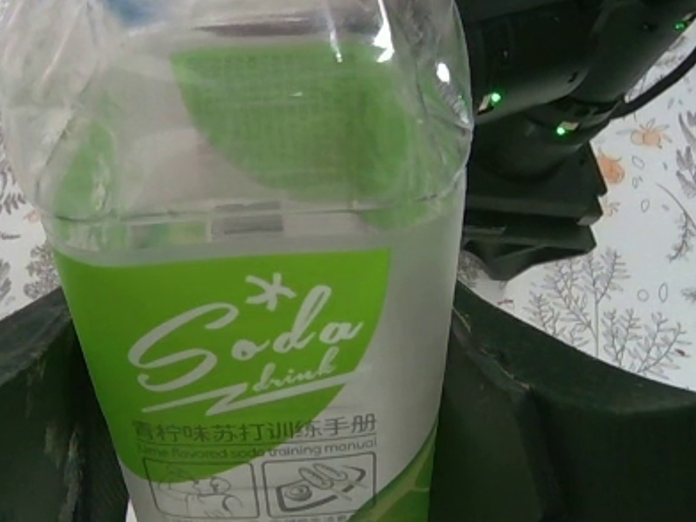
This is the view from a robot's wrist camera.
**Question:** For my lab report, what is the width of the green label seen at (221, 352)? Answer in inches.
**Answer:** Maybe 1.4 in.

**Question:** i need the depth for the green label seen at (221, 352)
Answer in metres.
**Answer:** The green label seen at (221, 352) sits about 0.082 m away.

